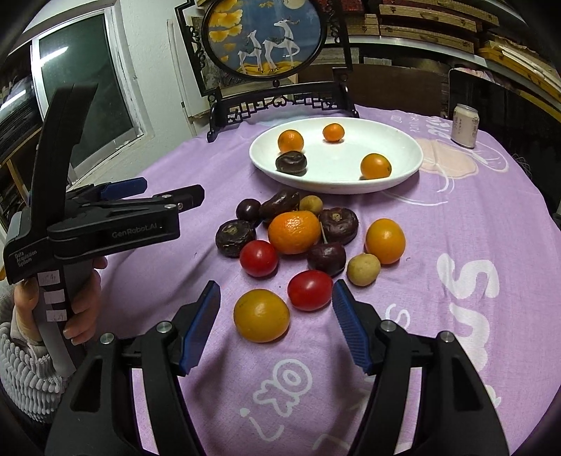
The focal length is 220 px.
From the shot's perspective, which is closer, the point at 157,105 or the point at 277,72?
the point at 277,72

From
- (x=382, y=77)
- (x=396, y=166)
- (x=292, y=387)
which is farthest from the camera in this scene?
(x=382, y=77)

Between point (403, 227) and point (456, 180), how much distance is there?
0.505 feet

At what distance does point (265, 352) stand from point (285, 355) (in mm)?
14

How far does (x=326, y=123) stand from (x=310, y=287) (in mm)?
349

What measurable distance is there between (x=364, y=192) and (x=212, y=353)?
20.4cm

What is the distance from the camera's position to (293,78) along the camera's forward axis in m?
1.012

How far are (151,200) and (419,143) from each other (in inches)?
16.92

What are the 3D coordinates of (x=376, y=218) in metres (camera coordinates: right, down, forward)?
(0.103, -0.011, 0.207)

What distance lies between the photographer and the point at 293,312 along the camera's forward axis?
150 millimetres

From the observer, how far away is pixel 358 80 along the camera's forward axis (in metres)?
0.902

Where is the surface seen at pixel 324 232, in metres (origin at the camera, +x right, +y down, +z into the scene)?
(0.041, 0.003, 0.188)

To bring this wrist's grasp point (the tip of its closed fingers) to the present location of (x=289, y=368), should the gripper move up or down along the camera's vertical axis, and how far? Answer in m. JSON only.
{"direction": "down", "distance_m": 0.053}

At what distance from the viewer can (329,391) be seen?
0.337 ft

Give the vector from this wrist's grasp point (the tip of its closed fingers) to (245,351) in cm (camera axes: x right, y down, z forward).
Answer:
(-2.3, 4.9, 0.3)

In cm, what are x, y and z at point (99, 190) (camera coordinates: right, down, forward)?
(-16.6, -3.6, 14.8)

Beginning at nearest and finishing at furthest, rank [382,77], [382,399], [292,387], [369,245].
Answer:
[382,399], [292,387], [369,245], [382,77]

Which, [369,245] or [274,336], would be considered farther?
[369,245]

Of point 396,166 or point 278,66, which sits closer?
point 396,166

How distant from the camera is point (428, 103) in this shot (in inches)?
29.94

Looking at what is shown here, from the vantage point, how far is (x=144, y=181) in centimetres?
20.9

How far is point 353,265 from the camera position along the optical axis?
6.01 inches

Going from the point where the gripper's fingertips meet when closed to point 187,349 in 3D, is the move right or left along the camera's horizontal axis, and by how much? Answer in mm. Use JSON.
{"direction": "left", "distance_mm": 34}

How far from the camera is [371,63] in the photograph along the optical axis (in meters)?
0.831

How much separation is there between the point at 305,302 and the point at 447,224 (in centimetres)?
17.8

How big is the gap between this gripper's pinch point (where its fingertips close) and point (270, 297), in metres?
0.009

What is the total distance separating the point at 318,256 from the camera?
160 mm
